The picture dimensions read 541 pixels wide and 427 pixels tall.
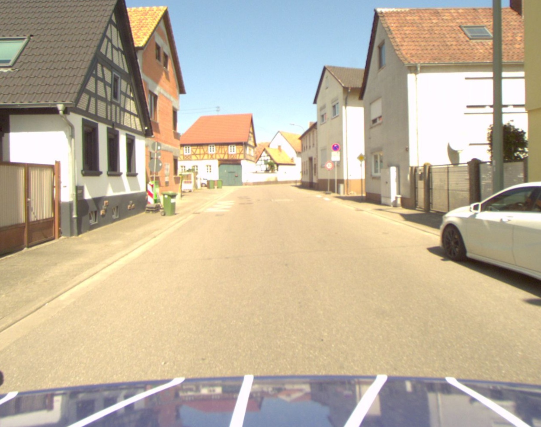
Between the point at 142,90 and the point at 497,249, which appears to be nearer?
the point at 497,249

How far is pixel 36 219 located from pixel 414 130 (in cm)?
1376

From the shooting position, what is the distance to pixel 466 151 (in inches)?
626

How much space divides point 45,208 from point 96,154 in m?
2.78

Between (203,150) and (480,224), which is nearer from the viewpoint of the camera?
(480,224)

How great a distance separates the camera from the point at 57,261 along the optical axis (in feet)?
25.5

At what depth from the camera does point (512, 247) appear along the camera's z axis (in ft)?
18.2

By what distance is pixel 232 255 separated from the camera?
8260 millimetres

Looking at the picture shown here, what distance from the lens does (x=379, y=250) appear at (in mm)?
8603

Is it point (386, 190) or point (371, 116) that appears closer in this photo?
point (386, 190)

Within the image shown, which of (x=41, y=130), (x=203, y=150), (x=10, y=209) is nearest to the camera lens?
(x=10, y=209)

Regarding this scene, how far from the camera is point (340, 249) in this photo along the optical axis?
8666mm

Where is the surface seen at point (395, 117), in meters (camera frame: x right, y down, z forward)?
(5.51, -4.33, 17.67)

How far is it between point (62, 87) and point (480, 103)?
1537 centimetres

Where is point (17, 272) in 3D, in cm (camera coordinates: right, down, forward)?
(-454, 105, 692)

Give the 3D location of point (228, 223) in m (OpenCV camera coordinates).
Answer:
(-1.49, 0.32, 13.37)

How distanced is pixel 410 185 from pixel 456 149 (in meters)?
2.23

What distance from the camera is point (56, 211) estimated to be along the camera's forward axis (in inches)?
368

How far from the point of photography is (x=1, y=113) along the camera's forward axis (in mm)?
8865

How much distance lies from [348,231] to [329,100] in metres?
22.6

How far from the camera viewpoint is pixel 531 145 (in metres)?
8.92

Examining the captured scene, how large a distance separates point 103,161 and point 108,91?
2.26 m

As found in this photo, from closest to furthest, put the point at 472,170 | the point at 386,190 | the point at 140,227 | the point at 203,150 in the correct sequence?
the point at 472,170
the point at 140,227
the point at 386,190
the point at 203,150
